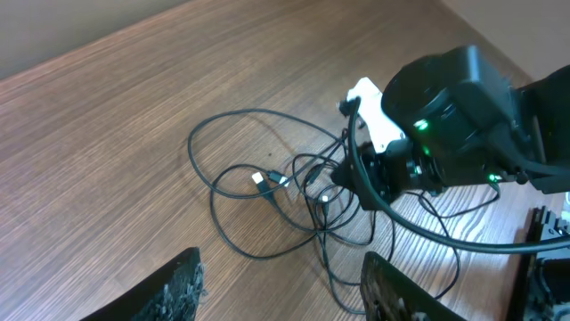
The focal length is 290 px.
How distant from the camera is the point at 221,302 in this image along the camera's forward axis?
13.13 inches

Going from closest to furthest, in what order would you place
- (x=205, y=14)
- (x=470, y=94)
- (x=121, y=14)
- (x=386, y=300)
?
(x=386, y=300) < (x=470, y=94) < (x=121, y=14) < (x=205, y=14)

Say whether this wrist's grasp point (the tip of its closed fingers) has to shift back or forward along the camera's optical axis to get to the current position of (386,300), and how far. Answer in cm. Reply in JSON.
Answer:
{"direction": "back", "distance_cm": 2.1}

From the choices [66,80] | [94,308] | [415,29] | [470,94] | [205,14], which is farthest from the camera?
[415,29]

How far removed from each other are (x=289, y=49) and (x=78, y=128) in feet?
1.179

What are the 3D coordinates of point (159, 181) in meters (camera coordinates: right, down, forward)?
(-0.160, 0.026, 0.368)

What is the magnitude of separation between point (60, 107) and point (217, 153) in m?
0.207

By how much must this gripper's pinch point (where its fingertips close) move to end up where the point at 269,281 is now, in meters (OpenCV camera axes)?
(-0.019, 0.116, 0.264)

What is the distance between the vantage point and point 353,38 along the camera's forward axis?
1.973ft

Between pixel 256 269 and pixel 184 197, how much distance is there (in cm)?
12.8

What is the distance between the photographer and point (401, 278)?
0.238ft

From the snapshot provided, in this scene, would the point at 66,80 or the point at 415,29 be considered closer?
the point at 66,80

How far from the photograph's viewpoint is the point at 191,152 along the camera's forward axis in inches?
15.57

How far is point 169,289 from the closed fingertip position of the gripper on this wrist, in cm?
3.8

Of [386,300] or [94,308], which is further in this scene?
[94,308]

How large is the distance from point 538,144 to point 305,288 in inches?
11.27

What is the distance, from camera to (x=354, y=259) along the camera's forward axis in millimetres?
404

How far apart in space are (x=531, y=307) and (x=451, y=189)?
0.201m

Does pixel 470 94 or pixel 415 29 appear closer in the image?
pixel 470 94

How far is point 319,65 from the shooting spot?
1.766 feet

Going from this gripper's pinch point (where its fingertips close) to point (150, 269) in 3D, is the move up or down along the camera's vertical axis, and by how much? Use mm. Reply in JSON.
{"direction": "down", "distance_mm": 89}

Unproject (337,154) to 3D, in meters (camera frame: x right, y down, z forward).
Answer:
(0.084, -0.011, 0.468)

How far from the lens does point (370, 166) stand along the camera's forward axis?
0.294 m

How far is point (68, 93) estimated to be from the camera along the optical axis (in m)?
0.378

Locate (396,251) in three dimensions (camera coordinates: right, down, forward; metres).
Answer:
(0.166, 0.134, 0.429)

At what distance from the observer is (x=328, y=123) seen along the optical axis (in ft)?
1.601

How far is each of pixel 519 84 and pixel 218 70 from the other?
29.71 inches
